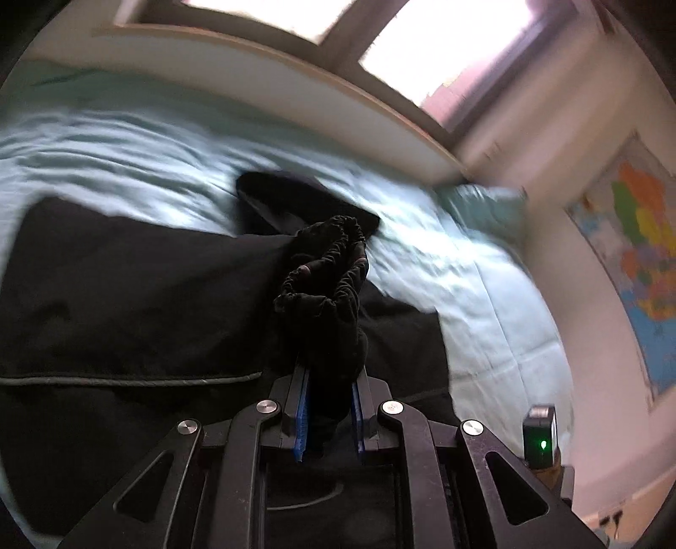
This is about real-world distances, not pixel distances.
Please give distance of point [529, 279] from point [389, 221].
584 millimetres
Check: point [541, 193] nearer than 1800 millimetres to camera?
yes
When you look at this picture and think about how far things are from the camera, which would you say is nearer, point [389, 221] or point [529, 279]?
point [389, 221]
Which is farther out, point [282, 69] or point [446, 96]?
point [446, 96]
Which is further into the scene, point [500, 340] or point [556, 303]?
point [556, 303]
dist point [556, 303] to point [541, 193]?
434 millimetres
